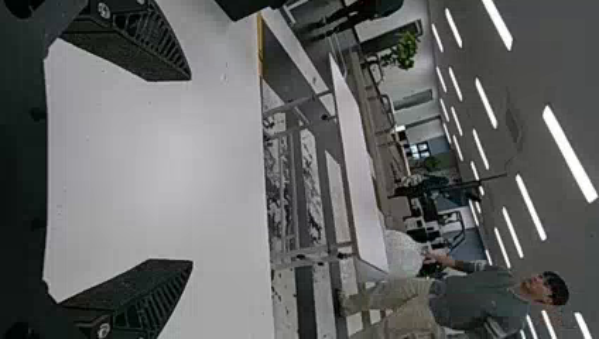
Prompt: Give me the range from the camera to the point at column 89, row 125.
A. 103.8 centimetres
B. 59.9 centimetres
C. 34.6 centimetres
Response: C

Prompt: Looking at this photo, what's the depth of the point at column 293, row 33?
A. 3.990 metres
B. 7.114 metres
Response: A

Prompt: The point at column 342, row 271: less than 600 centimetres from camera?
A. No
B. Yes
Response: B

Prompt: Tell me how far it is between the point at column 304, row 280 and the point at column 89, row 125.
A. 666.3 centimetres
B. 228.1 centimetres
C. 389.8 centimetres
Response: B

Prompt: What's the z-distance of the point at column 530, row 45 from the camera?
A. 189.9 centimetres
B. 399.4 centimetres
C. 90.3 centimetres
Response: B

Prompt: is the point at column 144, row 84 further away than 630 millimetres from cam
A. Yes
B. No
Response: B

